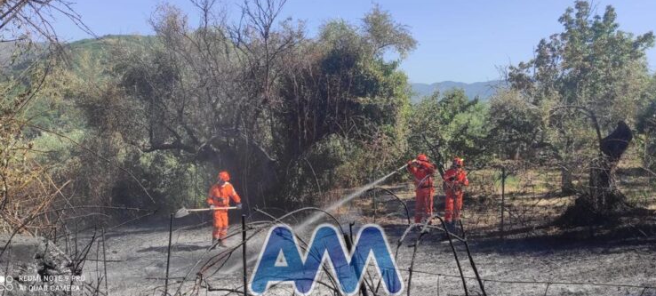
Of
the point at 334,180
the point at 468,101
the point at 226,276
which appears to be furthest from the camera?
the point at 468,101

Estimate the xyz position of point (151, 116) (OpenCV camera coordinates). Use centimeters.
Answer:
(-474, -84, 1554)

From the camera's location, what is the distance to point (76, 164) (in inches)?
573

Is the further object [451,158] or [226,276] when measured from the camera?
[451,158]

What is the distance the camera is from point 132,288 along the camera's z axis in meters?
8.54

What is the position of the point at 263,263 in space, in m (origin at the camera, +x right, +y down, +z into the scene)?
(-0.64, 1.14, 5.72)

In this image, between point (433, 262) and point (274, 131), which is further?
point (274, 131)

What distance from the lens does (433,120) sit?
16.5m

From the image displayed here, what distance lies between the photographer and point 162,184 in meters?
16.2

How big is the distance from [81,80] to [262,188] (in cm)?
558

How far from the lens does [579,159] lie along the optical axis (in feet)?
35.5

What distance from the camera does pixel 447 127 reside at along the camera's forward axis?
16482 millimetres

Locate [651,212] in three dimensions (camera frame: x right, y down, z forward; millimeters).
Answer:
(6095, 1224, 10929)

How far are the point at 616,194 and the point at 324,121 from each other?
6.91 meters

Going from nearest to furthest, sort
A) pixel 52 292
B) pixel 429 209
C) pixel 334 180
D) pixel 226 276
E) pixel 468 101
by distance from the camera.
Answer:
pixel 52 292, pixel 226 276, pixel 429 209, pixel 334 180, pixel 468 101

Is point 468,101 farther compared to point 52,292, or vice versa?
point 468,101

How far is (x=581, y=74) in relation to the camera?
1808 centimetres

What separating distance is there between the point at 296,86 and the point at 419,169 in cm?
441

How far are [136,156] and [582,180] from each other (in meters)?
11.3

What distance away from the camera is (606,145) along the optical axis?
11.3 metres

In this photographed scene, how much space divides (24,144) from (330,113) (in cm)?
955

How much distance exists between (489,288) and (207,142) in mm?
9436

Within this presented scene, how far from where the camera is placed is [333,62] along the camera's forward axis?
49.1 ft
